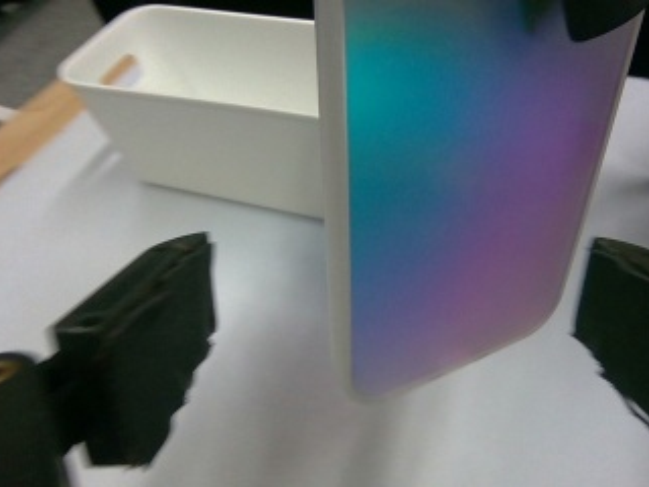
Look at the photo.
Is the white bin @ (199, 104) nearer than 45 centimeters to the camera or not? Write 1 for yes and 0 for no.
1
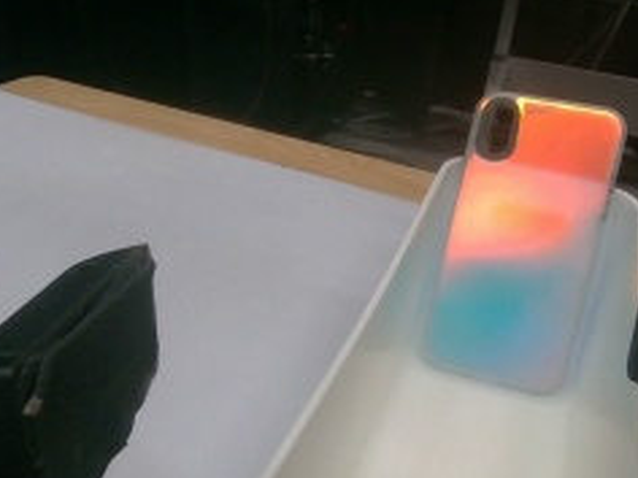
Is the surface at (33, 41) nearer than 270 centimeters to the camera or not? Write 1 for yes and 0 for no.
1
